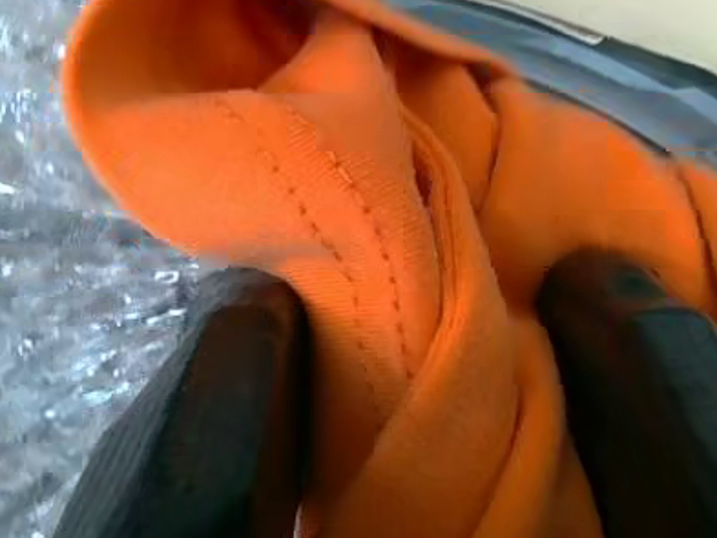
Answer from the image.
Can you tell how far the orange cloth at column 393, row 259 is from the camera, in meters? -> 0.072 meters
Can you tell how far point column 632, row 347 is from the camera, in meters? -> 0.070 meters
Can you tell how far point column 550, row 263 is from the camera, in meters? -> 0.095 meters
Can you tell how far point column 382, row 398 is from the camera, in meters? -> 0.076 meters
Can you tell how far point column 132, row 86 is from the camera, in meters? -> 0.091 meters
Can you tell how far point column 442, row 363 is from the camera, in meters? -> 0.069 meters
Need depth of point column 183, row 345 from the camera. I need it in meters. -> 0.074 meters
